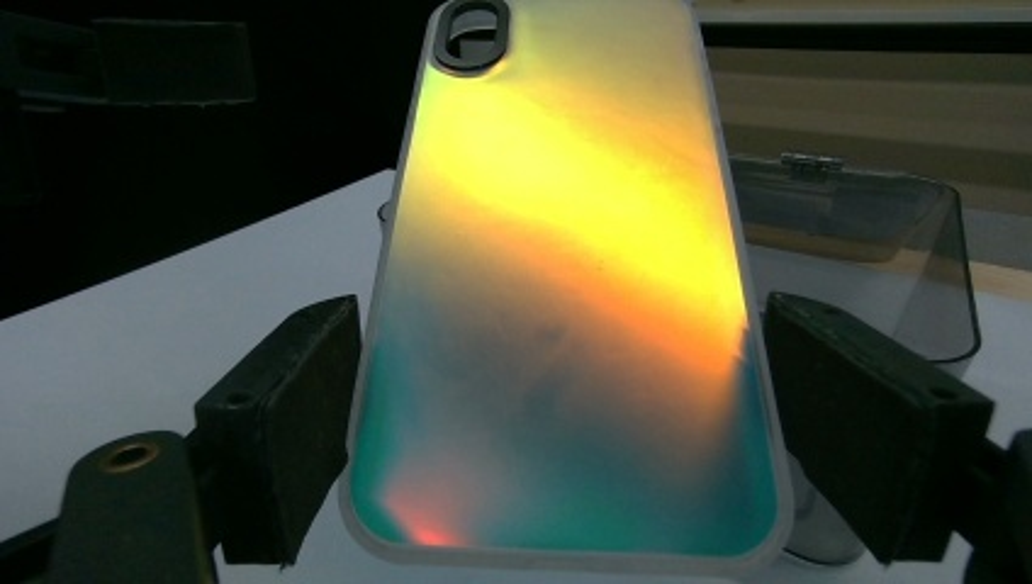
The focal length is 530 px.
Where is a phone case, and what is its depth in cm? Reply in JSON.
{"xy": [573, 278], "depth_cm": 9.9}
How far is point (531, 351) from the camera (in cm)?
9.3
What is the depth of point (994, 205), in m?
1.114
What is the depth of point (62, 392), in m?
0.296
